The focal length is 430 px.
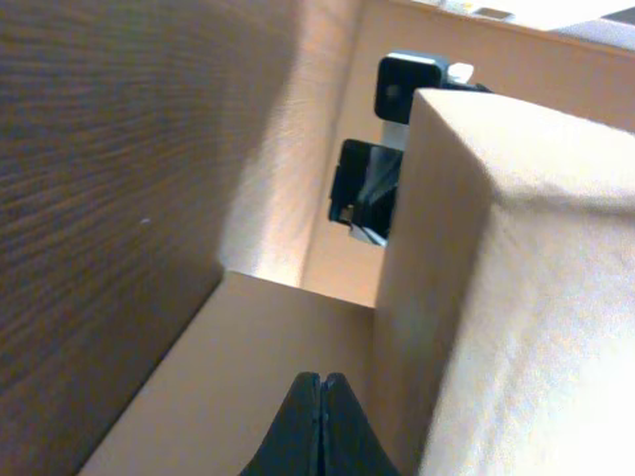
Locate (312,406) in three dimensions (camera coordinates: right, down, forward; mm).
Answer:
(-1, 30, 75)

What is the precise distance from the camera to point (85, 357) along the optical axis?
5.49 inches

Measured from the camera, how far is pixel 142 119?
0.139 meters

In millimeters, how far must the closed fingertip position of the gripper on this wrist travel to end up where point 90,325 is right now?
86

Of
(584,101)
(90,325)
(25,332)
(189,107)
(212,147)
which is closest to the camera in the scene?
(25,332)

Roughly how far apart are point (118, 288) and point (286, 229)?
35.2 cm

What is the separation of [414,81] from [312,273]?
0.662 m

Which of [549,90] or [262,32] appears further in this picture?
[549,90]

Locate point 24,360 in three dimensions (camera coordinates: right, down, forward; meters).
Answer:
(-0.076, 0.032, 0.112)

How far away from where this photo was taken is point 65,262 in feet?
0.389

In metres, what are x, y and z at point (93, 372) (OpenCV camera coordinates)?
(-0.076, 0.045, 0.146)

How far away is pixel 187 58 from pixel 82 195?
2.71 inches

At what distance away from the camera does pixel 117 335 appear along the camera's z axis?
15.7 cm

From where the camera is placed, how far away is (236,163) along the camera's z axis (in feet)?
0.815

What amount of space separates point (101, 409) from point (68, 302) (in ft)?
0.187

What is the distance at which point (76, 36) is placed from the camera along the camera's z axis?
0.102 m

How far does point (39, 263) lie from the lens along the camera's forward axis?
109 millimetres

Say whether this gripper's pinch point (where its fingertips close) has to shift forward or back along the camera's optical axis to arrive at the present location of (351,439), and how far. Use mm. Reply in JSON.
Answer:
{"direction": "back", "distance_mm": 32}

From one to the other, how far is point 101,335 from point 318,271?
775mm

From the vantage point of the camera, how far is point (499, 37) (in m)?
0.869

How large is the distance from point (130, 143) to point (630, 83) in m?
1.058

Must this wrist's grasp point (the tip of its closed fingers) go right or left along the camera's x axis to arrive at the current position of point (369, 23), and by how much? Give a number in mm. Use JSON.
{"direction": "right", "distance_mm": 109}

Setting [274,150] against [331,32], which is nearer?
[274,150]

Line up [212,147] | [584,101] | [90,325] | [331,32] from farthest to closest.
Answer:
[584,101] > [331,32] > [212,147] > [90,325]

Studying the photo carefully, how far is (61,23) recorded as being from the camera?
0.097m

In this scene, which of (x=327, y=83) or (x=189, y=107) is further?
(x=327, y=83)

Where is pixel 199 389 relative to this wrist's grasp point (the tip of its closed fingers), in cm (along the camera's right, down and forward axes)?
(-5.5, 3.4, 9.9)
